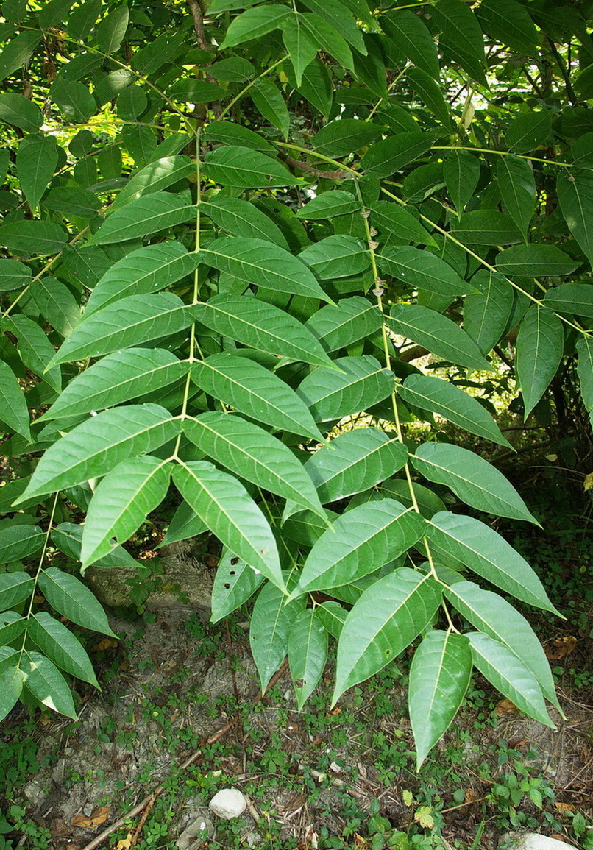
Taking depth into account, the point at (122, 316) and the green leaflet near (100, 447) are 109mm apart.
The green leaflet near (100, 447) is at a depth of 539mm.
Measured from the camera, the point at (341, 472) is 601mm away.
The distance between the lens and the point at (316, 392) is 636mm.
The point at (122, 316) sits 596mm from the camera.
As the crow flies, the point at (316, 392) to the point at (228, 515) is 152mm.
